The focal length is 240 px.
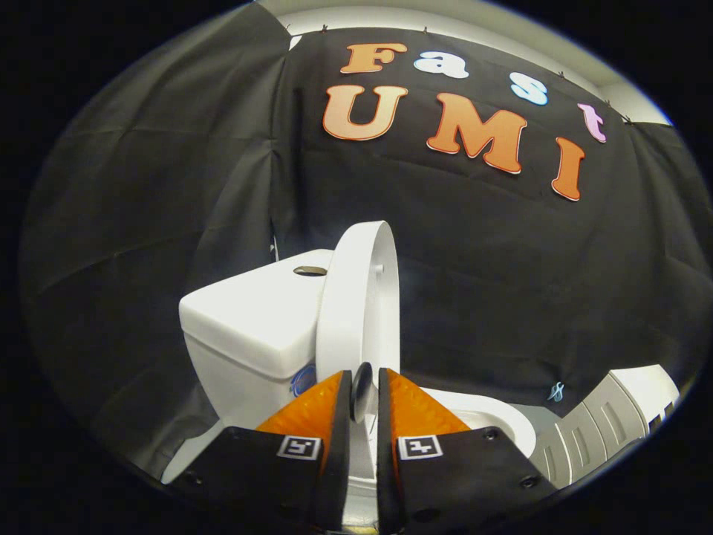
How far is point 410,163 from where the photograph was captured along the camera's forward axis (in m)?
0.907

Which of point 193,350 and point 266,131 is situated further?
point 266,131

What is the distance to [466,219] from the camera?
0.917 m

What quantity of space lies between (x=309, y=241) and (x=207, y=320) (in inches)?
40.88

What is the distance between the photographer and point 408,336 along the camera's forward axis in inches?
47.00

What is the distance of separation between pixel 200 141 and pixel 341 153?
632 millimetres

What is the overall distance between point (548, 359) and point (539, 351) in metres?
0.117

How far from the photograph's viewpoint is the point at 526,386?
102.4cm

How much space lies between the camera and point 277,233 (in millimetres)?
1104

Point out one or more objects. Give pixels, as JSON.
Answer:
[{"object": "raised toilet lid", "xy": [360, 297]}]

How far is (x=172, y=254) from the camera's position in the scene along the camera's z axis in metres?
0.668

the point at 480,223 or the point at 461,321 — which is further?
the point at 461,321

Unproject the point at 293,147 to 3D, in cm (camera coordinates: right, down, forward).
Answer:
(-32.0, -68.2, 101.8)

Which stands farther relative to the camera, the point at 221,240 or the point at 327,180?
the point at 327,180

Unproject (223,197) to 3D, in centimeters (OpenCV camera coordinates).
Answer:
(-53.8, -32.3, 81.2)

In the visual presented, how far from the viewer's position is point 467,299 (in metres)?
1.022

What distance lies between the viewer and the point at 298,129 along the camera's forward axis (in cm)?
98.2

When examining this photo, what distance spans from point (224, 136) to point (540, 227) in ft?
4.625
